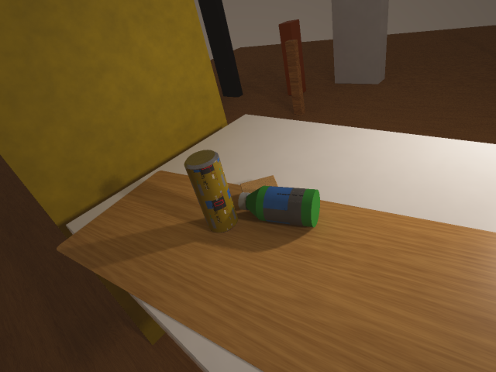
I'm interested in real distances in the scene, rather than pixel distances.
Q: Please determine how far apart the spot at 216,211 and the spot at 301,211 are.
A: 5.2 inches
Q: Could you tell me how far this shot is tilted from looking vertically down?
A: 56°
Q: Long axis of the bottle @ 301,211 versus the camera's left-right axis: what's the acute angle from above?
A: 24°
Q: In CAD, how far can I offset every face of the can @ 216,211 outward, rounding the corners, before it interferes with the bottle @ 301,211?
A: 0.3 inches
